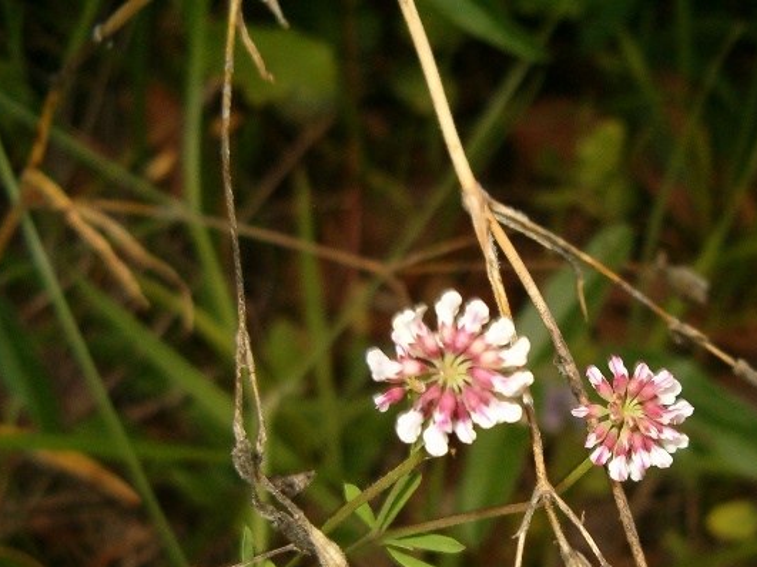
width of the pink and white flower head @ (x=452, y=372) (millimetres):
15
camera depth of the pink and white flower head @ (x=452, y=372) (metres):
0.141
